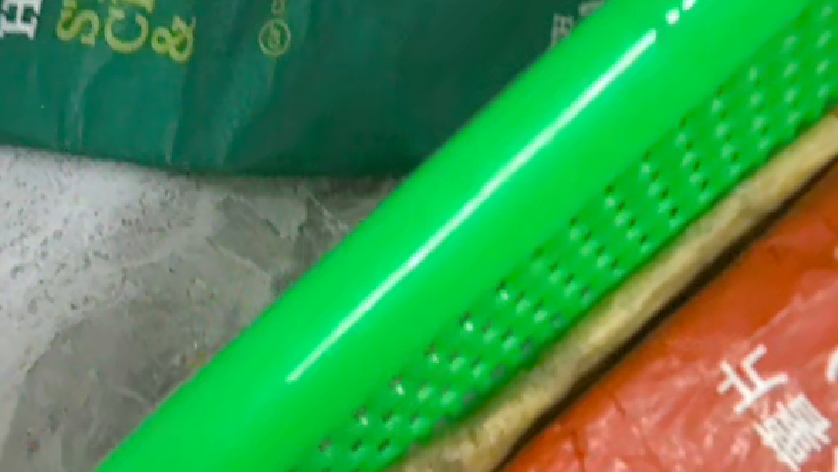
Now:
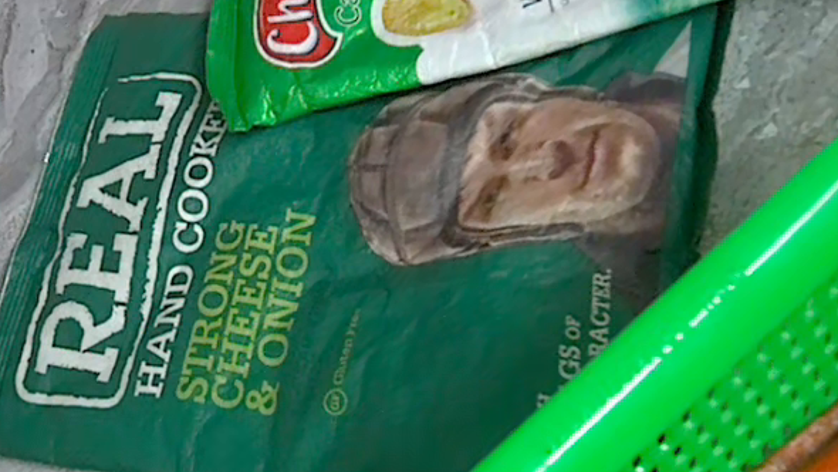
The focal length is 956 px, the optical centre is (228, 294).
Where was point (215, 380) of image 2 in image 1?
[108, 14]
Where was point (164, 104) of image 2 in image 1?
out of view
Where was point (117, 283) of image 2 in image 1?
out of view
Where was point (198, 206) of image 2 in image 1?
out of view
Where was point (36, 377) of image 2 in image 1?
out of view
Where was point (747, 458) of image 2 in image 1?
out of view
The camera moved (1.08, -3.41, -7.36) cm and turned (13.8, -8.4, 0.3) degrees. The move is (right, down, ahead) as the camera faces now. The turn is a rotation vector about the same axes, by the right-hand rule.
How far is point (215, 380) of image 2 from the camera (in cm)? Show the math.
In image 1: (108, 14)
Lens distortion: small, but non-square pixels can throw off triangulation
Depth ~ 33.7 cm
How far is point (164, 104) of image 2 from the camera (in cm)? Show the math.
In image 1: out of view, so can't triangulate
Depth ~ 39.0 cm
